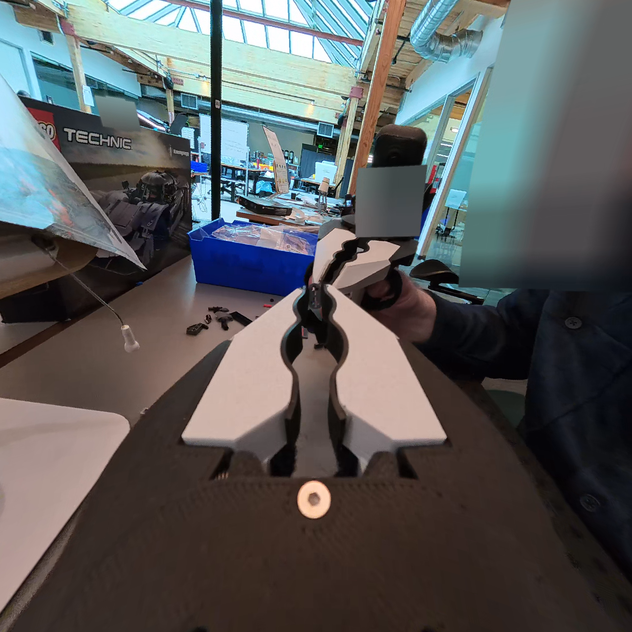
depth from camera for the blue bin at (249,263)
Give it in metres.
Maybe 0.530 m.
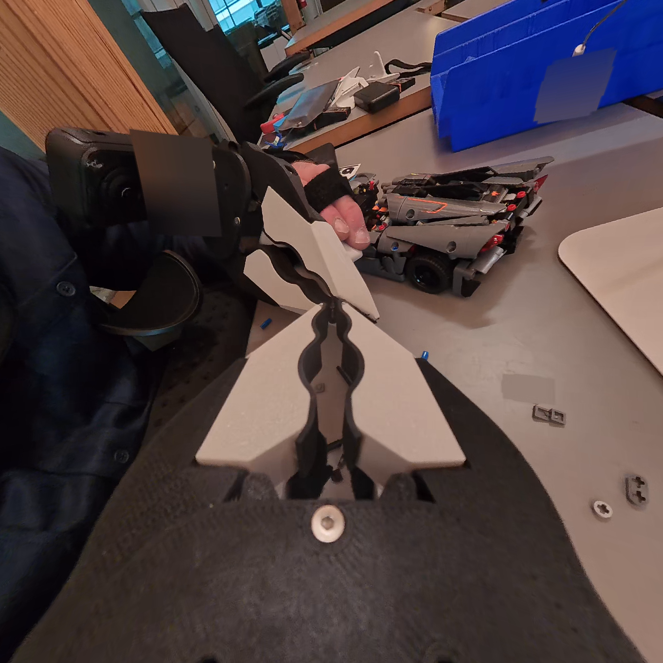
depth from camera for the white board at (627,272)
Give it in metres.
Maybe 0.217 m.
